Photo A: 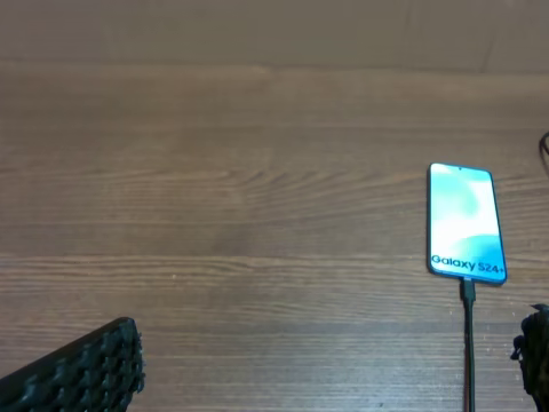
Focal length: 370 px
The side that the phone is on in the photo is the right.
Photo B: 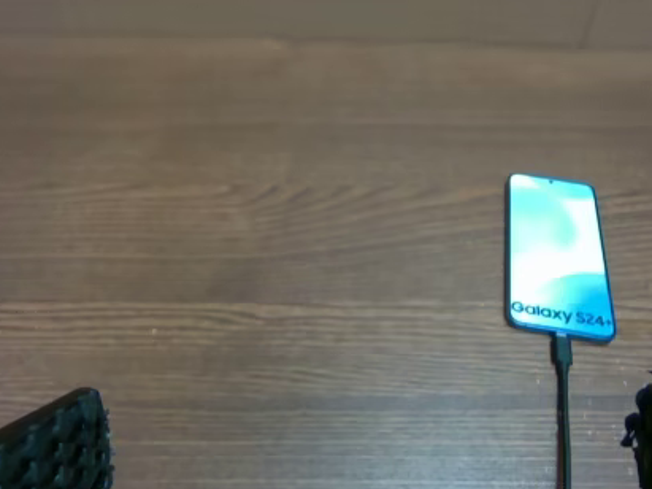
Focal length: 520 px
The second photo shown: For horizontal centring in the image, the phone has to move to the left.
